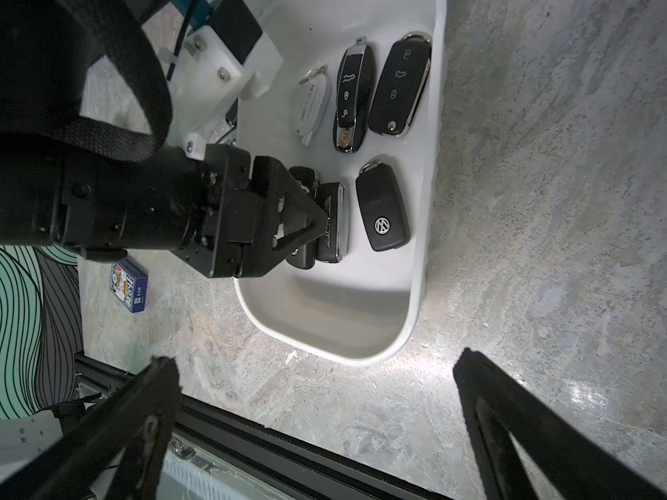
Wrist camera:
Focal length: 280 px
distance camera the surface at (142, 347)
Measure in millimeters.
It's 445mm away.

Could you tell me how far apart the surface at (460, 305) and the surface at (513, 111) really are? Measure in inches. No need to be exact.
About 5in apart.

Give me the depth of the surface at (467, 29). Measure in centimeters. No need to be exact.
Depth: 22cm.

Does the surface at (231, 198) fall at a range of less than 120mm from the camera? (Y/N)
N

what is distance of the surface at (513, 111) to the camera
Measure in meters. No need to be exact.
The surface at (513, 111) sits about 0.20m away.

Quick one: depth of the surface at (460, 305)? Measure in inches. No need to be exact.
The depth is 9in.

